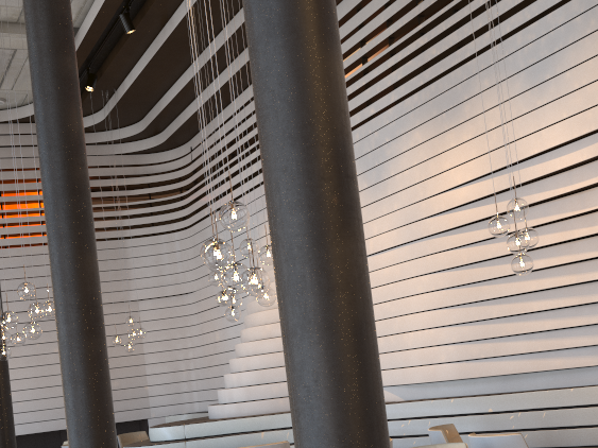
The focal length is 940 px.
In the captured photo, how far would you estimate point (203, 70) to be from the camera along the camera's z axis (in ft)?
43.1

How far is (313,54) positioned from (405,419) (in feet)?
21.0

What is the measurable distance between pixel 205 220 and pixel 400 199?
5.87m

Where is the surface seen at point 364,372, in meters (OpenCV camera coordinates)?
(0.25, 0.57, 3.54)

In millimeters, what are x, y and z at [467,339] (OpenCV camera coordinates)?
(1622, 1105, 8855)

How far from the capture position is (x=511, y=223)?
26.9 feet

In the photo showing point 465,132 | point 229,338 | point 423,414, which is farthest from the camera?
point 229,338

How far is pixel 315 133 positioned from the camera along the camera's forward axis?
12.0ft

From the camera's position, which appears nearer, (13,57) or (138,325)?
(13,57)

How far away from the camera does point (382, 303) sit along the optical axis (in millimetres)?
9979

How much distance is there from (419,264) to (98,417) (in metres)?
3.57

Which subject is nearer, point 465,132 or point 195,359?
point 465,132

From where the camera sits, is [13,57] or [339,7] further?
[13,57]

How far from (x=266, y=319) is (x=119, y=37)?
4.39 metres

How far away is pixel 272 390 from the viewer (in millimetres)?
10986

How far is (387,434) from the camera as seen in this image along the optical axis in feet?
11.7

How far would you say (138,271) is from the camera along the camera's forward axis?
1590cm

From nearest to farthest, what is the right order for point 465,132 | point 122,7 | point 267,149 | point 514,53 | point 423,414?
point 267,149 < point 514,53 < point 465,132 < point 423,414 < point 122,7

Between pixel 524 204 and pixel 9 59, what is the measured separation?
8.63 meters

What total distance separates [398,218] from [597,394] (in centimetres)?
280

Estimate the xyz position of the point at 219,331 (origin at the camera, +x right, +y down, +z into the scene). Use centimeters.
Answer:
(-123, 167, 1452)

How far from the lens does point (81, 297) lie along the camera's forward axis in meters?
7.57

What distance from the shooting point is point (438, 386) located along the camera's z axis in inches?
368
